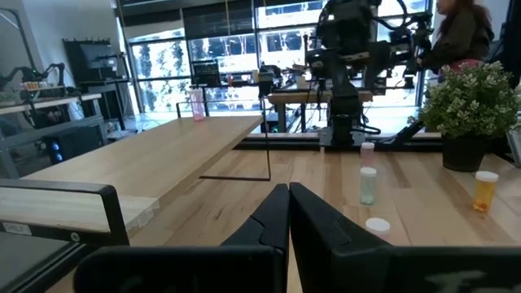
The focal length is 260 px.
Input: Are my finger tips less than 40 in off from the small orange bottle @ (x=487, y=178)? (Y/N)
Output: Y
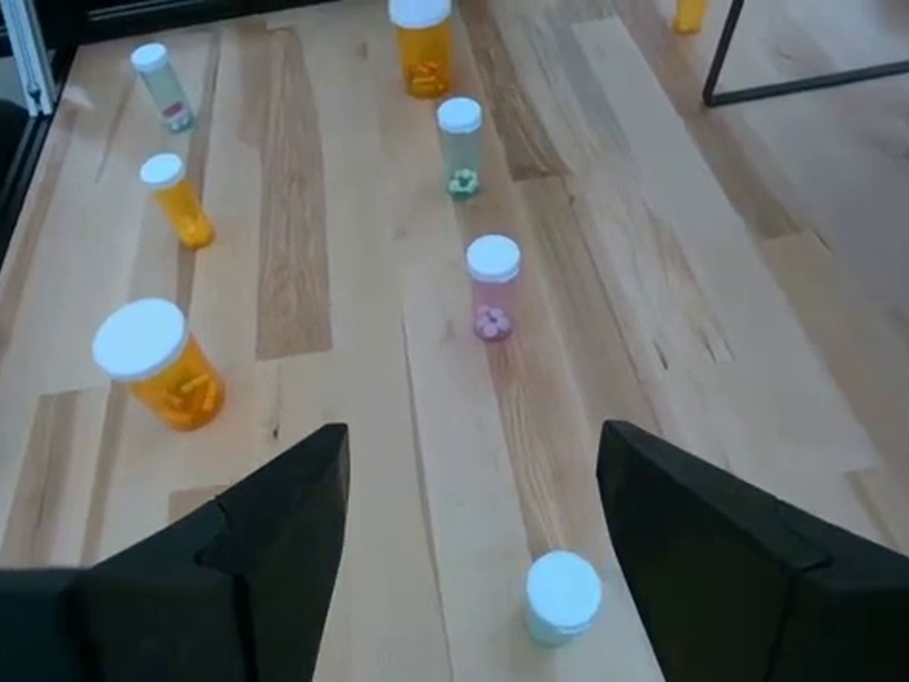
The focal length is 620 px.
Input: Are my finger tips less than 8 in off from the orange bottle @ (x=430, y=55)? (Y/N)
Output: N
